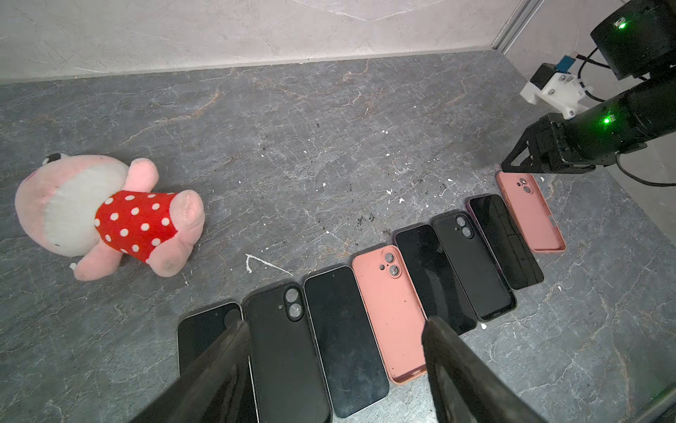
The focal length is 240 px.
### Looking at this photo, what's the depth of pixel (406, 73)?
56.0cm.

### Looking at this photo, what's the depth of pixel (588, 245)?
41.4cm.

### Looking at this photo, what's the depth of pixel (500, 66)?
63.6cm.

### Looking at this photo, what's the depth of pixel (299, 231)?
35.0cm.

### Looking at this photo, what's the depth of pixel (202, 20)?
43.7cm.

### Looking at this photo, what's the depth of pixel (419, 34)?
59.4cm.

